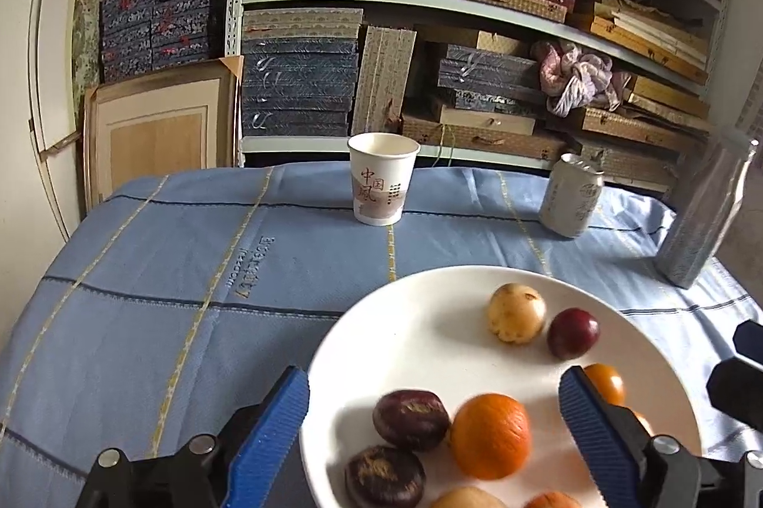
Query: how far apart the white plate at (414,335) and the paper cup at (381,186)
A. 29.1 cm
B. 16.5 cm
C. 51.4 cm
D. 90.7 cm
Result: B. 16.5 cm
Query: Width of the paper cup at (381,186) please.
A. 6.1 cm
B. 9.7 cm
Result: A. 6.1 cm
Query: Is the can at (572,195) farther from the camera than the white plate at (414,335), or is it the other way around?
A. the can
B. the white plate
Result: A. the can
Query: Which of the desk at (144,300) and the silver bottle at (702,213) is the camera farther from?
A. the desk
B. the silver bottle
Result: B. the silver bottle
